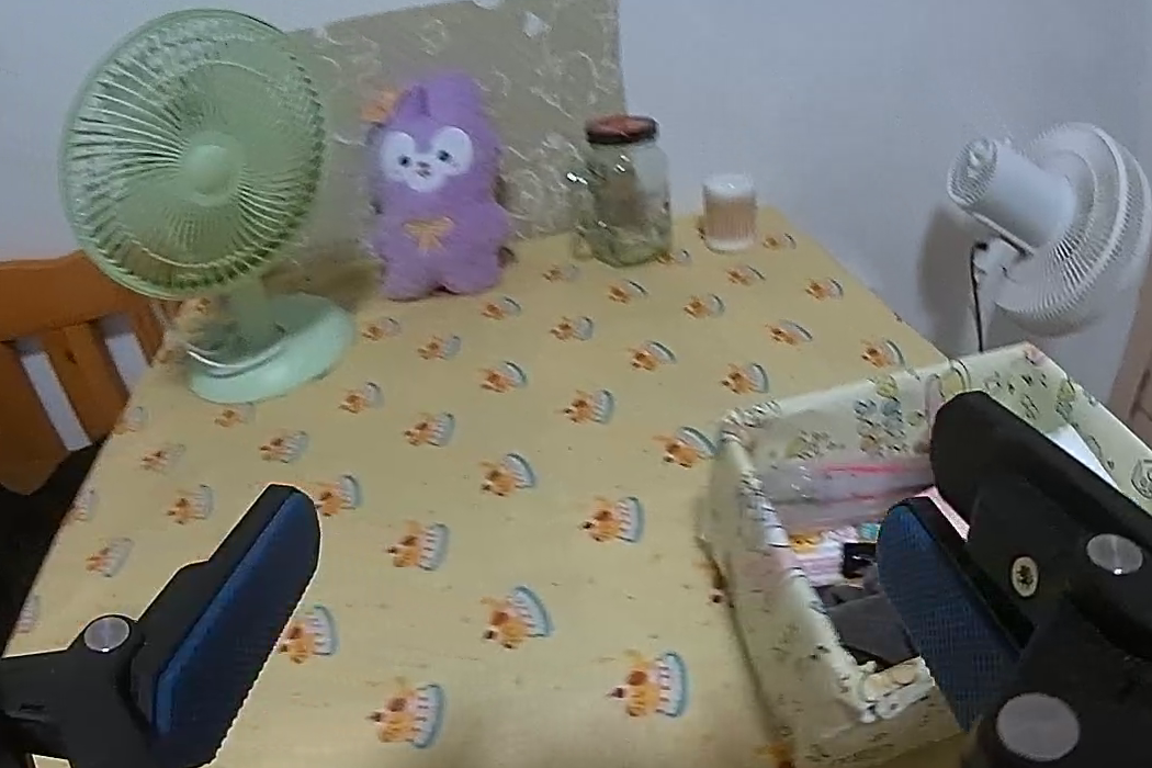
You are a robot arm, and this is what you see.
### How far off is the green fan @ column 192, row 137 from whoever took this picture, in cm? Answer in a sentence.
Measured from the camera, the green fan @ column 192, row 137 is 39.4 cm away.

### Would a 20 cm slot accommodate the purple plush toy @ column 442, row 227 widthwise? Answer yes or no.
yes

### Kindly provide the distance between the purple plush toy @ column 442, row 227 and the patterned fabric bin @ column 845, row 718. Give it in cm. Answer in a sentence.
The actual distance between the purple plush toy @ column 442, row 227 and the patterned fabric bin @ column 845, row 718 is close to 54.8 cm.

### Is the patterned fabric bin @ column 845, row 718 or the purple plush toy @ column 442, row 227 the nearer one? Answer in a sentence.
Between the patterned fabric bin @ column 845, row 718 and the purple plush toy @ column 442, row 227, the one more in the foreground is the patterned fabric bin.

